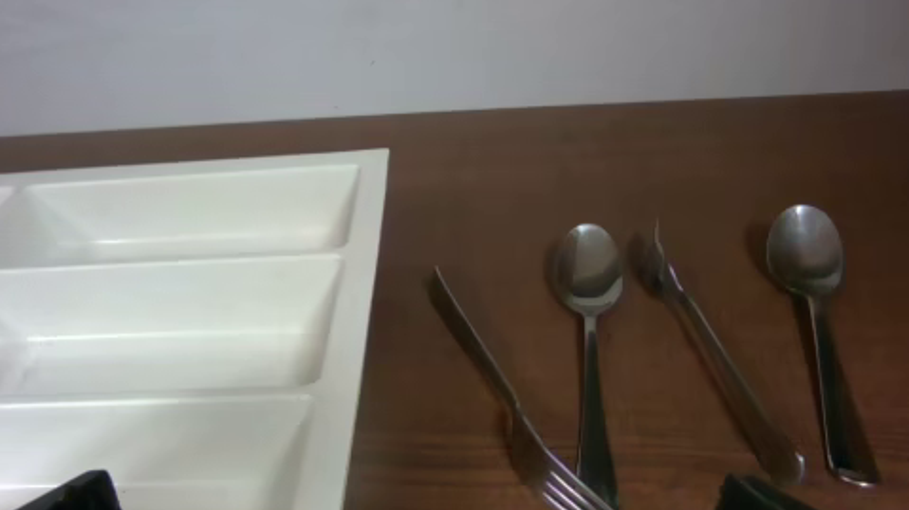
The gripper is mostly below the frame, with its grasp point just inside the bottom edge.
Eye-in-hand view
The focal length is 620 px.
> Between the spoon at (803,239) and the fork at (545,473), which sits closer to the tool tip? Reply in plain English.
The fork is nearer.
